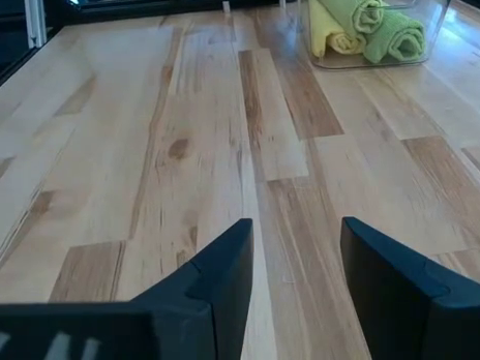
Estimate the distance from the camera to the lime green towel at (351, 3).
[A] 40.0 cm
[B] 25.2 cm
-> A
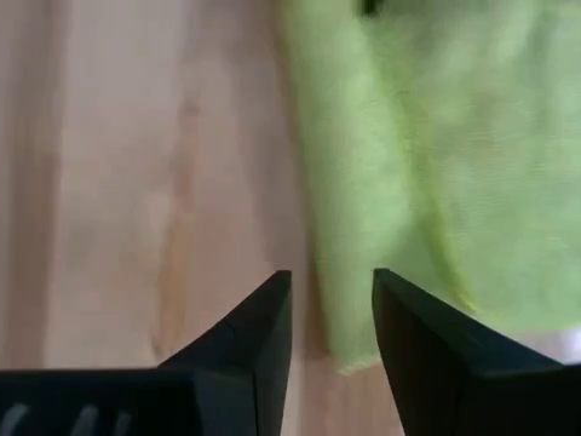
Estimate the distance from the camera to the lime green towel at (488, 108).
[A] 17.1 cm
[B] 28.7 cm
-> A
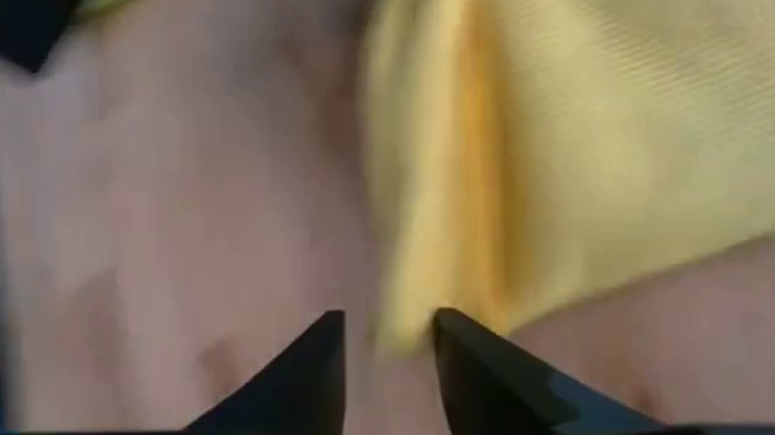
Estimate the distance from the camera to the yellow towel at (590, 110).
[A] 11.0 cm
[B] 18.6 cm
-> A
